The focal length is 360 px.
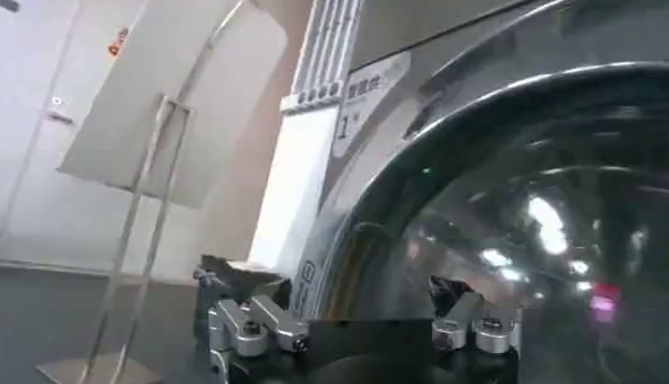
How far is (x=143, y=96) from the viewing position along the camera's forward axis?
1318mm

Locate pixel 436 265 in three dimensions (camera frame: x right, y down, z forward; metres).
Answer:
(0.103, 0.073, 0.357)

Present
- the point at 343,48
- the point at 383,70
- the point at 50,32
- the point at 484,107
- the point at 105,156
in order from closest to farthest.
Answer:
the point at 484,107 → the point at 383,70 → the point at 105,156 → the point at 343,48 → the point at 50,32

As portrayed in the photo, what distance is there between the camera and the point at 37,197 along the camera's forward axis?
2640 mm

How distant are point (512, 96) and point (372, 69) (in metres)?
0.218

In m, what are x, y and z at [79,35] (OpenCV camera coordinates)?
(-1.940, -1.185, 2.782)

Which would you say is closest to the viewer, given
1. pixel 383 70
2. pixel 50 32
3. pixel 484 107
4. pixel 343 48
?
pixel 484 107

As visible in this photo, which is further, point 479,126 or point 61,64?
point 61,64

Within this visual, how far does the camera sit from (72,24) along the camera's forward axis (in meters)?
2.755

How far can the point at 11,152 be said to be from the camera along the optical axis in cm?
256.1

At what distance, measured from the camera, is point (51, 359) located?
130.5cm

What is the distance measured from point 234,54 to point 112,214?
2.112 meters

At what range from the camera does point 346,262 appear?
37.1 centimetres

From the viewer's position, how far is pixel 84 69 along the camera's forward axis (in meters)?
2.812

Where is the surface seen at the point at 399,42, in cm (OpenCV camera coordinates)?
(7.6, -17.4, 42.1)

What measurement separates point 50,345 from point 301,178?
4.163 feet

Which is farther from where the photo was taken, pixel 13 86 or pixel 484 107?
pixel 13 86

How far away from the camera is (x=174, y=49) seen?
1.331m

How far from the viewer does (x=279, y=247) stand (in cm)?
195.6

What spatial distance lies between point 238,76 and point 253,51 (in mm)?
125

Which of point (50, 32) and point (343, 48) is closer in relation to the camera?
point (343, 48)

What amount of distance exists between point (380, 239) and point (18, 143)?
10.493 ft

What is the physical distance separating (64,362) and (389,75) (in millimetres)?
1531
